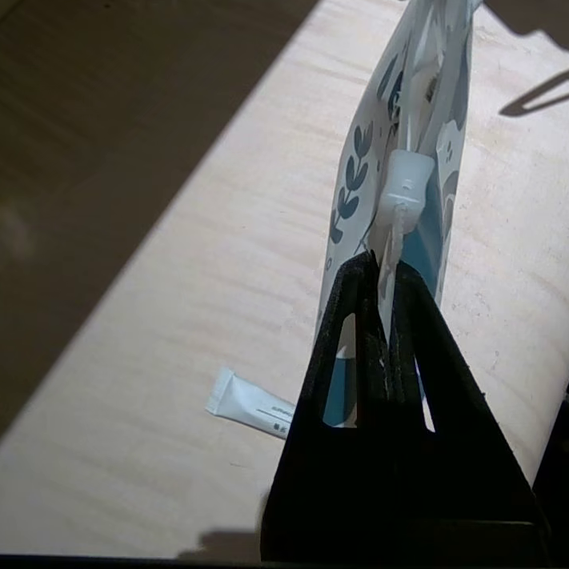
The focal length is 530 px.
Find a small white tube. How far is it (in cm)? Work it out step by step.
Location: (250, 406)
Edges: (245, 424), (258, 387)
Span in pixels = sqrt((258 - 245)**2 + (424 - 387)**2) = 39 px
True span ~ 1.6 cm
Depth = focal length * true span / span in pixels = 530 * 1.6 / 39 = 21.7 cm
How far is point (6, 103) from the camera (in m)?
0.270
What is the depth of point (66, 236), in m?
0.243
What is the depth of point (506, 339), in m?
0.235
